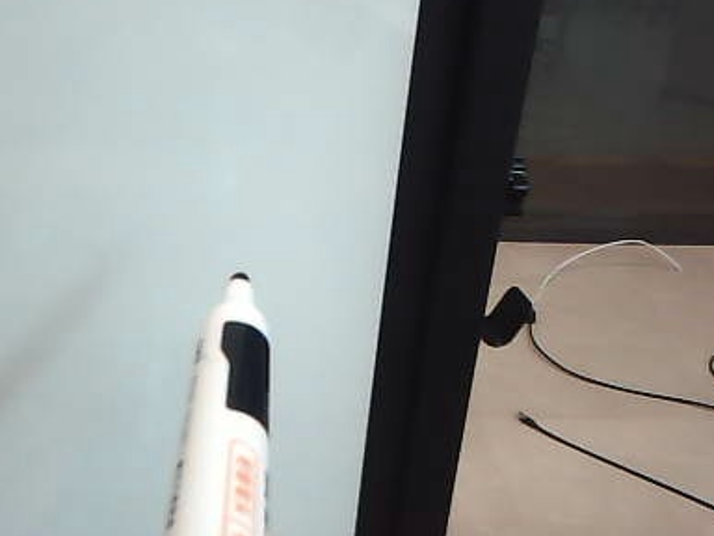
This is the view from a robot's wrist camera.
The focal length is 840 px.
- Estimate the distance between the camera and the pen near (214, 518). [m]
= 0.11
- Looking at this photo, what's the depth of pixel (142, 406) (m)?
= 0.33
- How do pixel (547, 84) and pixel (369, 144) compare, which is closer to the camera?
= pixel (369, 144)
